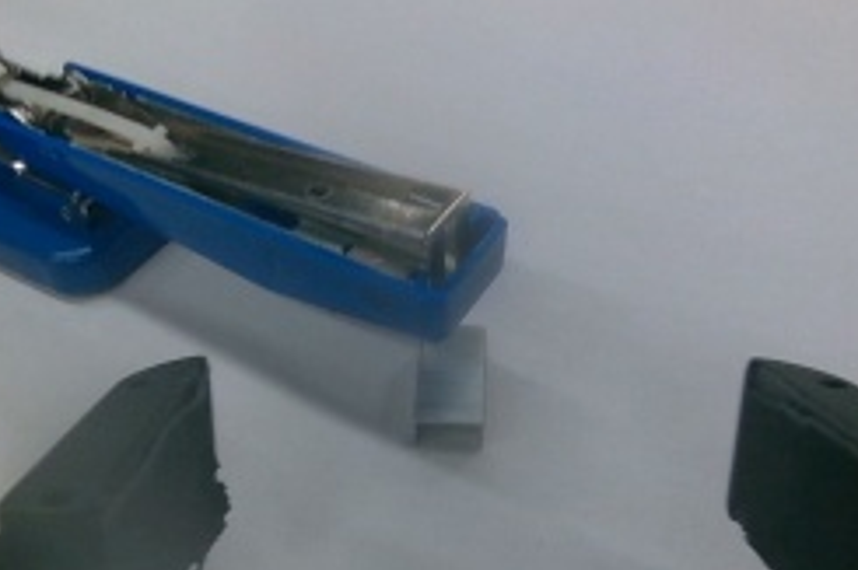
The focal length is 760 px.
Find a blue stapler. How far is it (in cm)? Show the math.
Location: (64, 169)
Edges: (58, 293), (134, 86)
Apparent span = sqrt((134 - 58)**2 + (293 - 86)**2) = 221 px
Actual span ~ 4.8 cm
Distance from the camera = focal length * actual span / apparent span = 760 * 4.8 / 221 = 16.5 cm
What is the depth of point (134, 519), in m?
0.070
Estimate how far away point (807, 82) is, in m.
0.220
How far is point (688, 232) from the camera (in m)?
0.180
